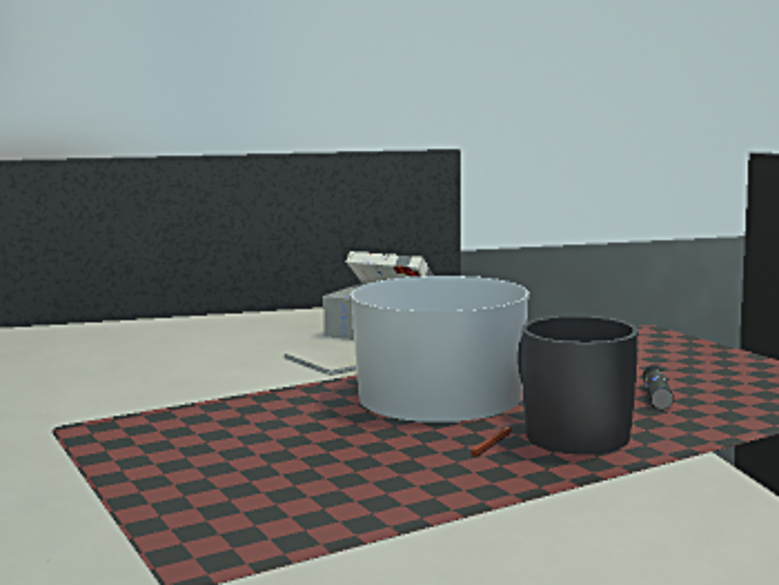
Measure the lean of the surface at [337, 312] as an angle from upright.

0 degrees

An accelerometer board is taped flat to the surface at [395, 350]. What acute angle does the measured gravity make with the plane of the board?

3 degrees

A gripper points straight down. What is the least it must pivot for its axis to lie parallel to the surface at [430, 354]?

3 degrees

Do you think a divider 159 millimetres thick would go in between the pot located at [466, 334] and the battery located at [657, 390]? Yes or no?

No

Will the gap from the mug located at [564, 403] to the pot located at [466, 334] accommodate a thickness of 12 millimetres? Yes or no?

No

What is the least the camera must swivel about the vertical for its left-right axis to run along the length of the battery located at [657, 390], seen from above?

82 degrees

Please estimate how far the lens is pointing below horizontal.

12 degrees

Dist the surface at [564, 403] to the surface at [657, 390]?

131 millimetres

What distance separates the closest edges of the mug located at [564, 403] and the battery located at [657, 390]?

50 millimetres

